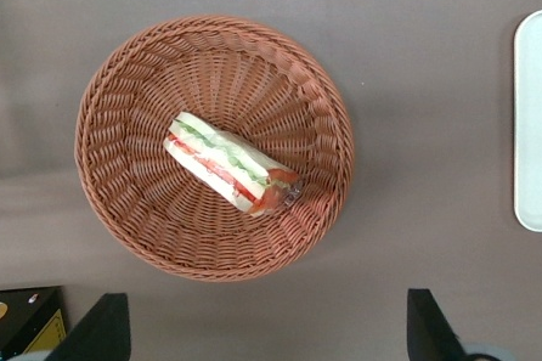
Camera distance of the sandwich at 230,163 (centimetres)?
45.9
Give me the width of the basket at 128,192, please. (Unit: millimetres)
295
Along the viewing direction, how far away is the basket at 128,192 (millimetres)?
542
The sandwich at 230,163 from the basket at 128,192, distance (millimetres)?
160
